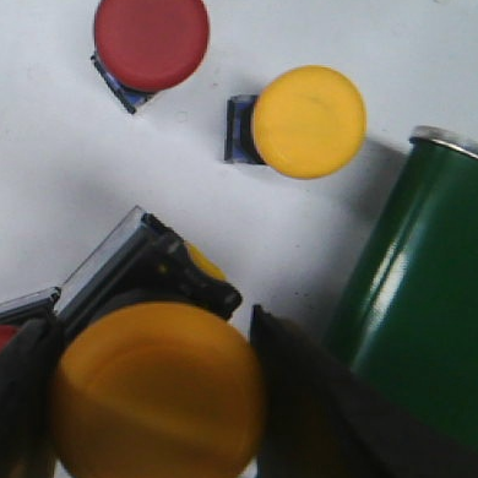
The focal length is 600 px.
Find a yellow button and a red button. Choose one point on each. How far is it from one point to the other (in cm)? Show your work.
Yellow button: pixel (308, 113), depth ≈ 20.2 cm
Red button: pixel (150, 18), depth ≈ 19.6 cm
Offset across the image ≈ 6.1 cm
Depth offset = 20.2 − 19.6 = 0.6 cm
Total distance = √(offset across the image² + depth offset²) = √(6.1² + 0.6²) = 6.1 cm
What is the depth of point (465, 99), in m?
0.28
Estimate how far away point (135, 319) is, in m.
0.11
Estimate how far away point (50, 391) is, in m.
0.11
